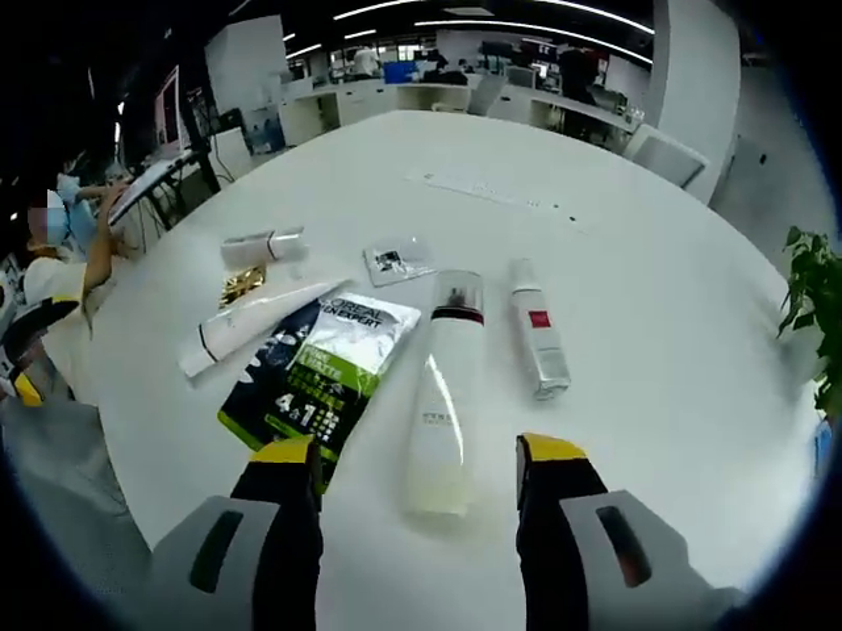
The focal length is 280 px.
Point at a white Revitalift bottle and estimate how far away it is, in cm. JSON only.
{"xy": [440, 472], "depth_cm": 12.4}
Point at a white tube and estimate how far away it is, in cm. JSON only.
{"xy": [241, 322], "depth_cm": 21.0}
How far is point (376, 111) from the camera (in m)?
2.08
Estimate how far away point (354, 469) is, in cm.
15.8
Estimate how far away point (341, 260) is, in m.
0.29
